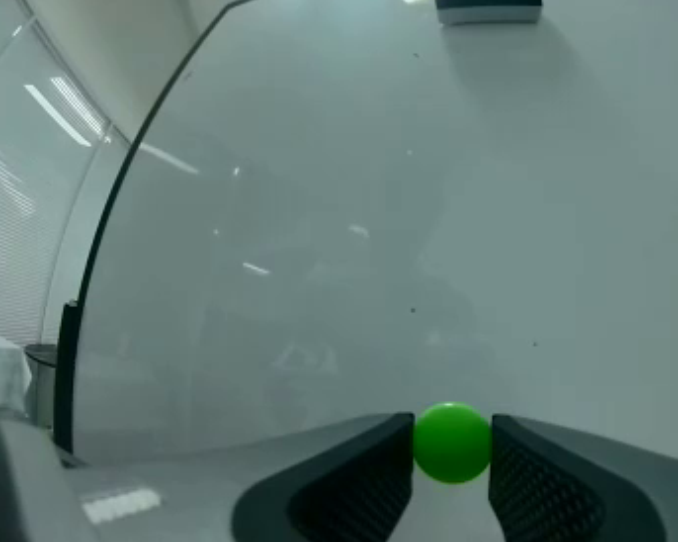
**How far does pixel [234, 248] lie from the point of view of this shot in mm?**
266

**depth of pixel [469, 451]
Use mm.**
90

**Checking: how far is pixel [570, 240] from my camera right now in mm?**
151

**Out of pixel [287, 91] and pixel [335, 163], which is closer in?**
pixel [335, 163]

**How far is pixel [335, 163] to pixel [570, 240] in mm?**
191

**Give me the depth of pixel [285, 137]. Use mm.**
280

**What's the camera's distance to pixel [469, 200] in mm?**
189

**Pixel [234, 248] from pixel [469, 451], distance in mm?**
236

